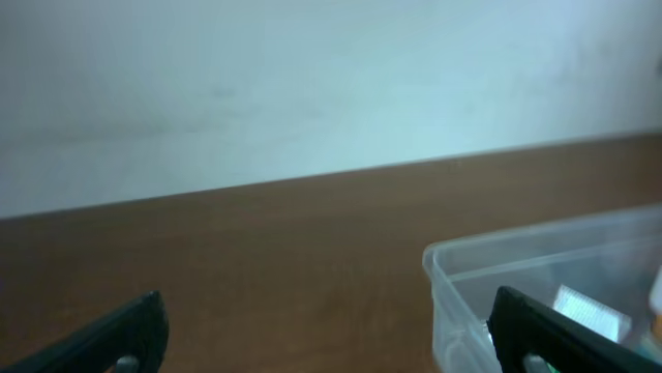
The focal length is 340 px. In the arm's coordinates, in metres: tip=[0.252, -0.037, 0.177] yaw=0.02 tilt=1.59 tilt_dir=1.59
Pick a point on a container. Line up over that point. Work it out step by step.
Container: pixel (594, 253)
Spot straight below the gripper: below the image
Offset right in the image ≈ 0.225 m
Offset up in the image ≈ 0.171 m
Image right, in the arm's axes = (cos(yaw), sin(yaw)) = (cos(0.02), sin(0.02)) = (1.000, 0.020)
Image up, in the arm's axes = (-sin(yaw), cos(yaw)) = (-0.020, 1.000)
Move = offset right · image right + offset up · image up = 0.225 · (1.000, 0.020) + 0.171 · (-0.020, 1.000) = (0.222, 0.176) m
Goal = tip + move = (0.252, -0.037) + (0.222, 0.176) = (0.474, 0.139) m
Distance to move = √(0.222² + 0.176²) = 0.283 m
Lined up to begin with (within 0.02 m)? 0.283 ≥ 0.02, so no
